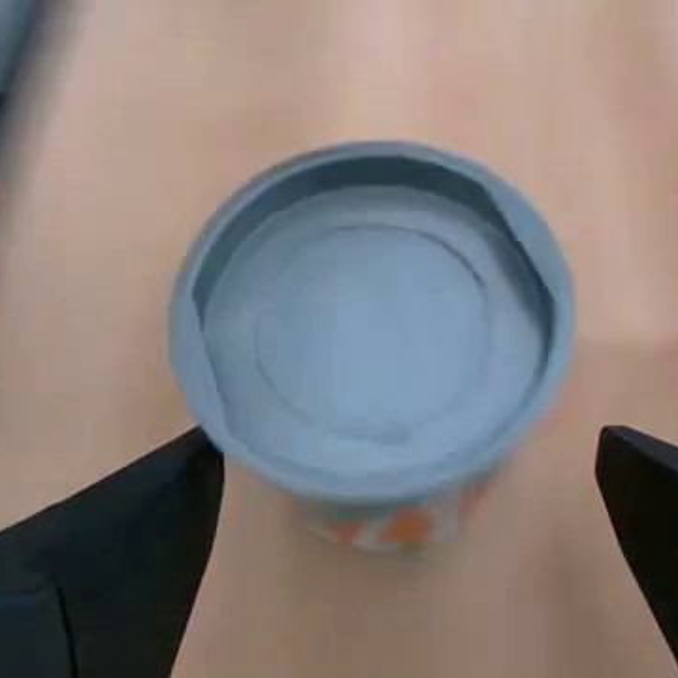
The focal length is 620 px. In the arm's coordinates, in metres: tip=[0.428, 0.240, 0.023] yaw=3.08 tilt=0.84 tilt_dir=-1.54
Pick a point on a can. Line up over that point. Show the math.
Can: pixel (377, 349)
Spot straight below the gripper: (419, 447)
Error right in the picture ≈ -0.005 m
Error up in the picture ≈ 0.007 m
Picture right, in the arm's axes = (cos(yaw), sin(yaw)) = (cos(3.08), sin(3.08)) = (-0.998, 0.062)
Picture up, in the arm's axes = (-sin(yaw), cos(yaw)) = (-0.062, -0.998)
Move = error right * picture right + error up * picture up = -0.005 * (-0.998, 0.062) + 0.007 * (-0.062, -0.998) = (0.005, -0.007) m
New position = tip + move = (0.428, 0.240) + (0.005, -0.007) = (0.433, 0.233) m
Distance to move = sqrt(0.005^2 + (-0.007)^2) = 0.009 m
Lined up already (within 0.02 m)? 0.009 < 0.02, so yes
